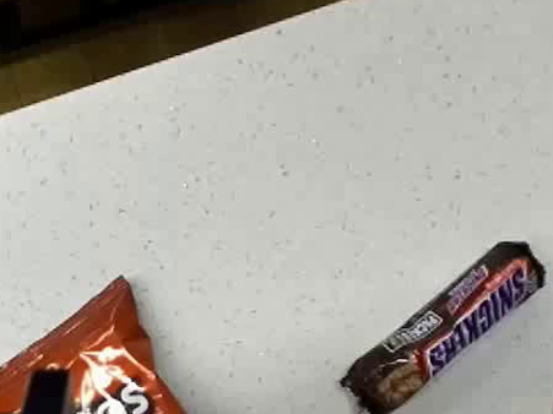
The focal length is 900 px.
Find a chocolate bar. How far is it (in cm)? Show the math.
Pixel: (495, 286)
Edge pixels: (359, 399), (532, 255)
Span in the image = sqrt((532 - 359)**2 + (399 - 255)**2) = 225 px
Real span ~ 12.4 cm
Depth = focal length * real span / span in the image = 900 * 12.4 / 225 = 49.6 cm
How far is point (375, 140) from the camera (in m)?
0.501
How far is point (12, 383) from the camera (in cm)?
47.0
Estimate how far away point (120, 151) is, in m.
0.485
